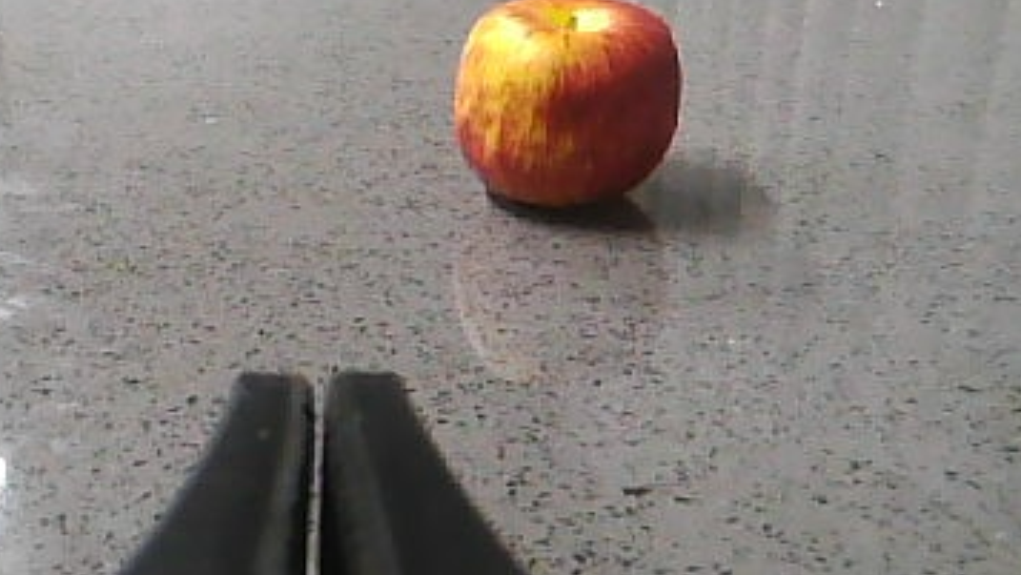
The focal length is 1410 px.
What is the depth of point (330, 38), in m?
0.644
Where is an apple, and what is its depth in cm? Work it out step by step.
Position in the image: (567, 75)
Edges: (456, 100), (679, 100)
Size in pixels = 679 − 456 = 223 px
Real size ≈ 7.0 cm
Distance from the camera = focal length × real size / size in pixels = 1410 × 7.0 / 223 = 44.3 cm
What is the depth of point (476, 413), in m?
0.349
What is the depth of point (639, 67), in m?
0.432
